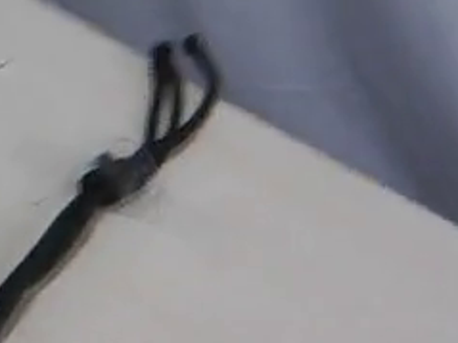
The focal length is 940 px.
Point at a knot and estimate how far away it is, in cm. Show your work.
Location: (114, 179)
Opposite edges: (107, 154), (130, 196)
Span in the image = √((130 - 107)² + (196 - 154)²) = 48 px
Actual span ≈ 2.8 cm
Depth = focal length × actual span / span in the image = 940 × 2.8 / 48 = 54.8 cm
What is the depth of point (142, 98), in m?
0.619
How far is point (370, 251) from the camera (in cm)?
58.1
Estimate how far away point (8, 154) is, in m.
0.565
